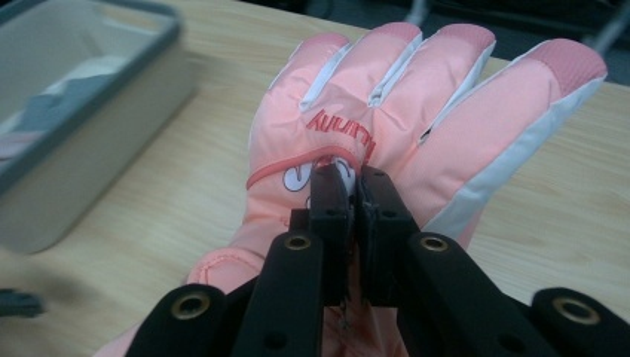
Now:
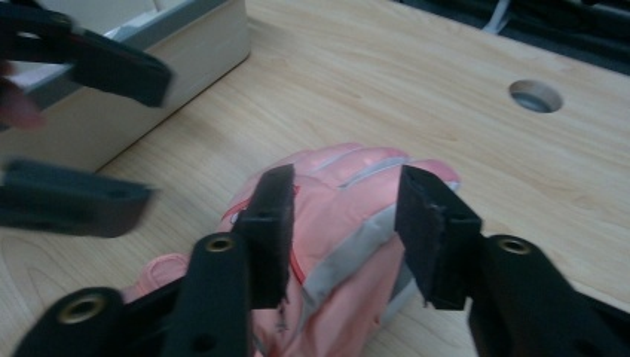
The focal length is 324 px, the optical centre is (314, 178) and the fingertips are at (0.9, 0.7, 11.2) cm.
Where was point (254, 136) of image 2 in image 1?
[217, 165]
